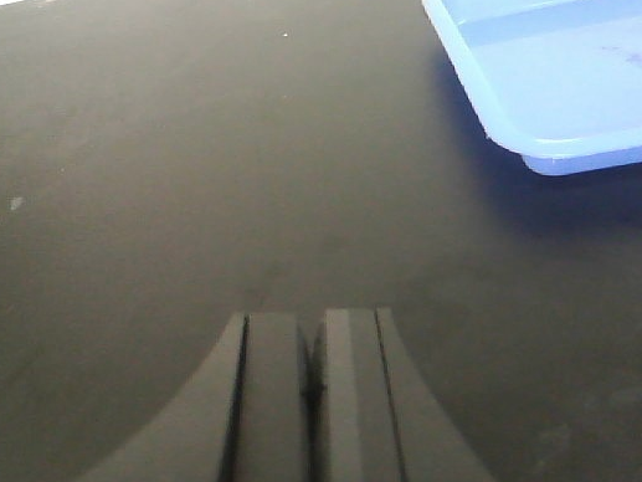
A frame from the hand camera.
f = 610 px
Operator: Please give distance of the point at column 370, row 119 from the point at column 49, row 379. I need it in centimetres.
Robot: About 24.6cm
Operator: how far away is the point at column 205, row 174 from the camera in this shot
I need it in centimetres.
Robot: About 39.6cm
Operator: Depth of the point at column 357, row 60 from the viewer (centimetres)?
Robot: About 47.8cm
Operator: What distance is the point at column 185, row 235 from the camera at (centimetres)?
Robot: About 35.2cm
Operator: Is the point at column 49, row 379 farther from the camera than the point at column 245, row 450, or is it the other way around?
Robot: The point at column 49, row 379
